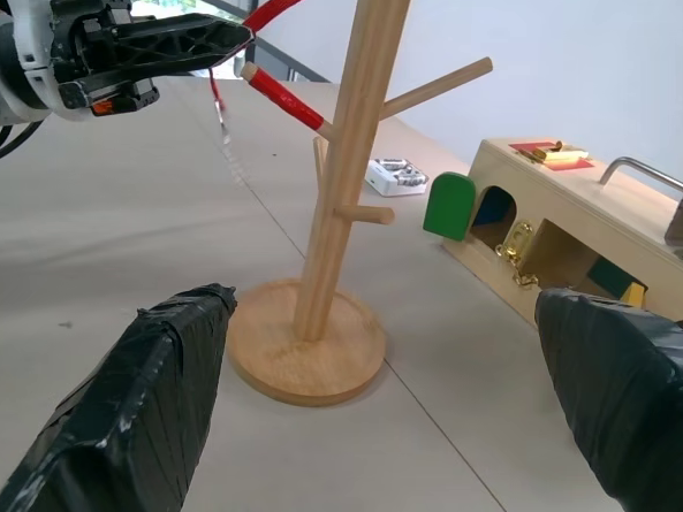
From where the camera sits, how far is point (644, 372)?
0.217 feet

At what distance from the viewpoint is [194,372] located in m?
0.08

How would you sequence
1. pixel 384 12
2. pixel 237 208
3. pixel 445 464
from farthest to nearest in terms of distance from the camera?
1. pixel 237 208
2. pixel 445 464
3. pixel 384 12

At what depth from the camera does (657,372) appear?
0.06 meters

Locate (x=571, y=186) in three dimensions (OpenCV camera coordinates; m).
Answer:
(0.204, -0.061, 0.404)

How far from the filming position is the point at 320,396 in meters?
0.32

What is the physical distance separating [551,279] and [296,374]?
291mm

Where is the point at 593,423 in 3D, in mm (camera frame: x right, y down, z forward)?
(44, 29, 78)

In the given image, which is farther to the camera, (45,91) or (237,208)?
(237,208)

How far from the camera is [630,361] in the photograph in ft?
0.23

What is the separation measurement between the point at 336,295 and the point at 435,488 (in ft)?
0.58

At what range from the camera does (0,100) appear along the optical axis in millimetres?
259

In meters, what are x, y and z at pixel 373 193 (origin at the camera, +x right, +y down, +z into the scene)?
(0.043, -0.084, 0.617)

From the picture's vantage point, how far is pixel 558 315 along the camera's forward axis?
92 mm

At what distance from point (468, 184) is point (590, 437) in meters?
0.41

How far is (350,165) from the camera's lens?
0.919ft

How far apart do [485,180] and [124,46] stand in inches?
13.50

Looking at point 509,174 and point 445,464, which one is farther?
point 509,174

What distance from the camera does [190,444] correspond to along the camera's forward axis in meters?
0.08

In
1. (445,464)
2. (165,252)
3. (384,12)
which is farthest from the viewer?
(165,252)

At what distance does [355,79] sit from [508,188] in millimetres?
247

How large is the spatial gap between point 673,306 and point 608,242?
67mm

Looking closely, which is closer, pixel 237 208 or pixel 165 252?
pixel 165 252
